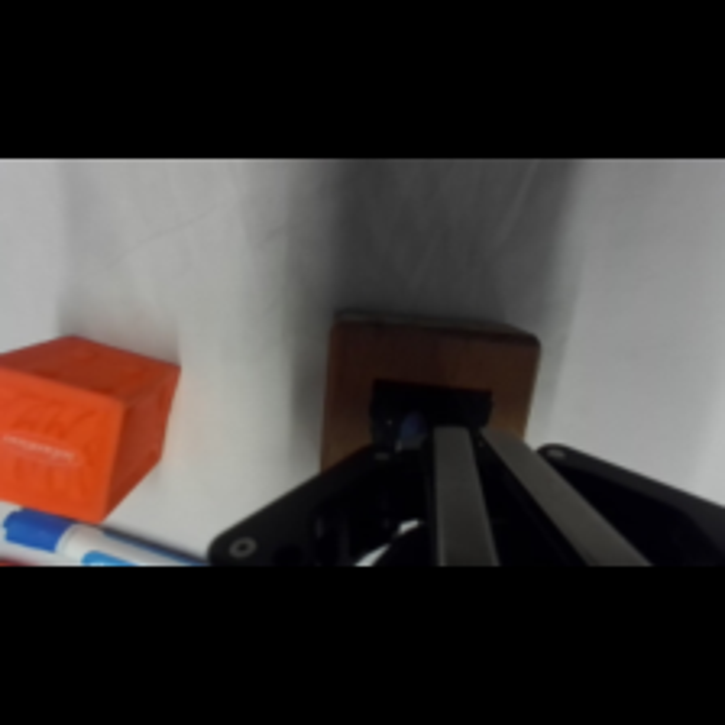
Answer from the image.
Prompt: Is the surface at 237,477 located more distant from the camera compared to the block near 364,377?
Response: yes

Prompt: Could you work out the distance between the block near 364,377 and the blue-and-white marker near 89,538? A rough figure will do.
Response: 18 centimetres

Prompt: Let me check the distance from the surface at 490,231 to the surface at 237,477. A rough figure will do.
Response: 18 centimetres

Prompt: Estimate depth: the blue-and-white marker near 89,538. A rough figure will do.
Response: 21 centimetres

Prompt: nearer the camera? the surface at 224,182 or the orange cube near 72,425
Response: the orange cube near 72,425

